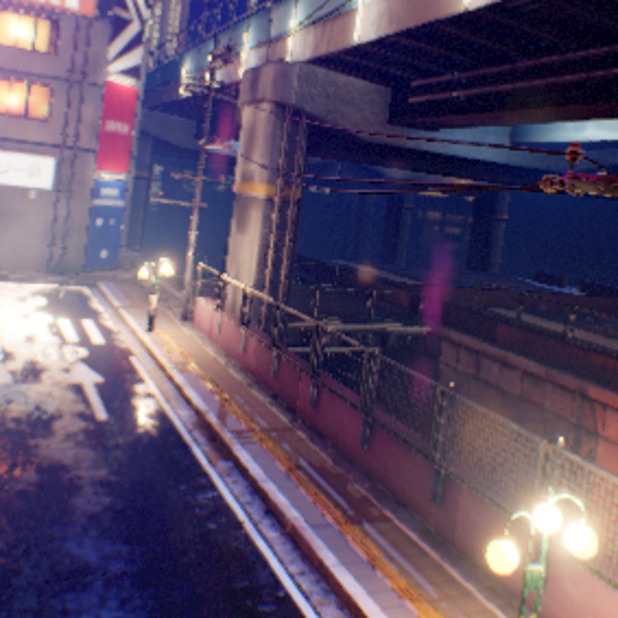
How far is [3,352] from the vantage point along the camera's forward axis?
62.5ft

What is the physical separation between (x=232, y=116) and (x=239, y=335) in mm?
23314

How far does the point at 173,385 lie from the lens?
1795 cm

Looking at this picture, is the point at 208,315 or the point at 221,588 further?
the point at 208,315

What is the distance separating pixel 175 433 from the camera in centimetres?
1481

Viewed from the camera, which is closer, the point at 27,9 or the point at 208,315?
the point at 208,315

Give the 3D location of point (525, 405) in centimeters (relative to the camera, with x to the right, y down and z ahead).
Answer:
(743, 310, 2477)

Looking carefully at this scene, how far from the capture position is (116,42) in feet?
103

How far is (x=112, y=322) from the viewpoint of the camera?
24.3 meters

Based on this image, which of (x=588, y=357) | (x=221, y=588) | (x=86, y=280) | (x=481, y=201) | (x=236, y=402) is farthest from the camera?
(x=481, y=201)

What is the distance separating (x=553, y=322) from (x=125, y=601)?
1147 inches

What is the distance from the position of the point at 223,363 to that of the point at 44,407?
5564 millimetres

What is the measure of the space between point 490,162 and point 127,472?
1906 centimetres

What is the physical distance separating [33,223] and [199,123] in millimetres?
18166

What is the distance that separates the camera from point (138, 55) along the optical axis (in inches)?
1307

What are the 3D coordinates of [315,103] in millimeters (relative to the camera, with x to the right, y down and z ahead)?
(205, -6976, 22649)

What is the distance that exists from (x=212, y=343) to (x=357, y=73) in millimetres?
10218

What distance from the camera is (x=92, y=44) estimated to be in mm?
30457

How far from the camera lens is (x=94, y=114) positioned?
31.3m

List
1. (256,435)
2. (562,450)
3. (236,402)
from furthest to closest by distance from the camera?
(236,402), (256,435), (562,450)

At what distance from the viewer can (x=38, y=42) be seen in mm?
30056

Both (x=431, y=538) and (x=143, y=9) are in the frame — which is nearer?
(x=431, y=538)

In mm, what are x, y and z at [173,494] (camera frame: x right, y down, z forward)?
(-2229, 2930, 12096)
